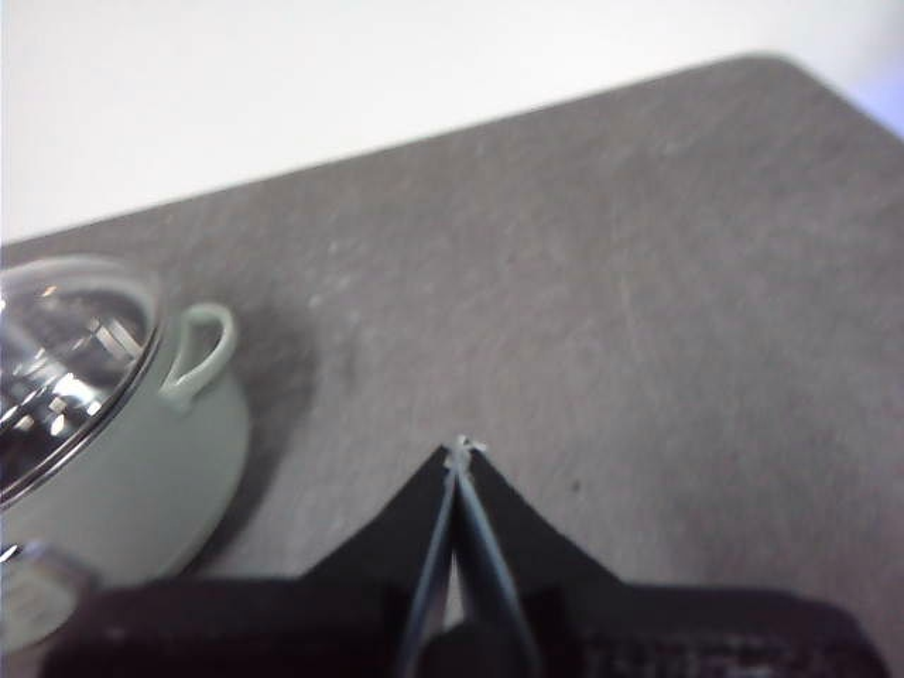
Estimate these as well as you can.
- In gripper-forward terms, how far away is the lid at <79, 317> from the tips? Roughly is fine.
- 31 cm
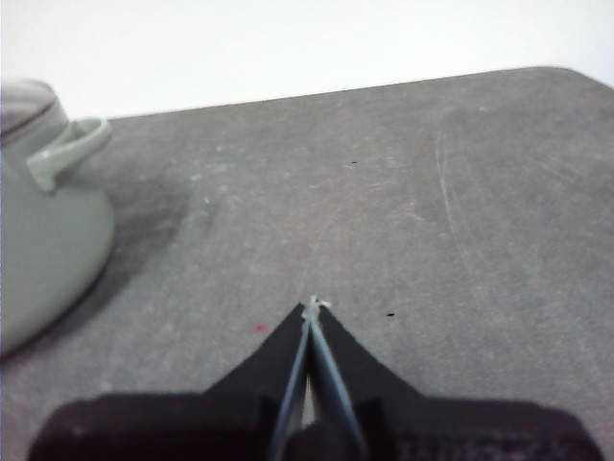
- In gripper-forward terms, how far away is the lid from the tips? Roughly is fine.
- 24 cm
